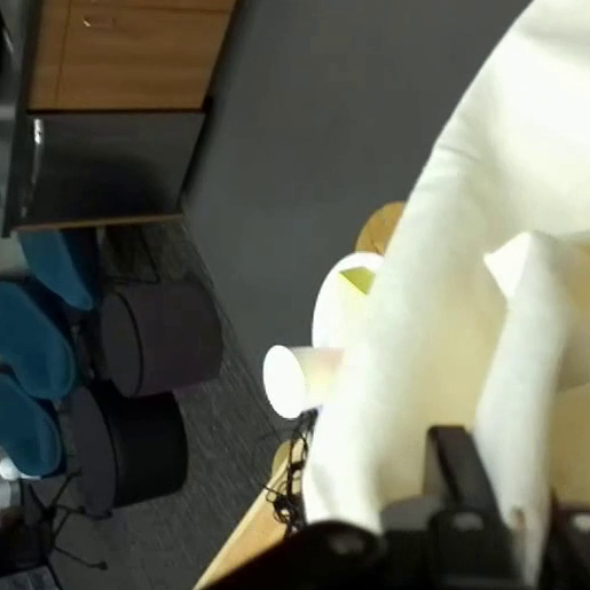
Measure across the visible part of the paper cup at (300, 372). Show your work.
Physical size ≈ 7.5 cm
Edge pixels: (298, 415), (302, 347)
Size in the image = sqrt((302 - 298)^2 + (415 - 347)^2) = 68 px
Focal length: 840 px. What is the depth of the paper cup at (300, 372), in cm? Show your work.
Depth = focal length * physical size / size in the image = 840 * 7.5 / 68 = 92.6 cm
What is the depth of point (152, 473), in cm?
525.4
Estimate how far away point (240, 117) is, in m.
3.756
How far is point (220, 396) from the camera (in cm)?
468.9
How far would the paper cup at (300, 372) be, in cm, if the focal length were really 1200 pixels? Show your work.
Depth = focal length * physical size / size in the image = 1200 * 7.5 / 68 = 132.4 cm
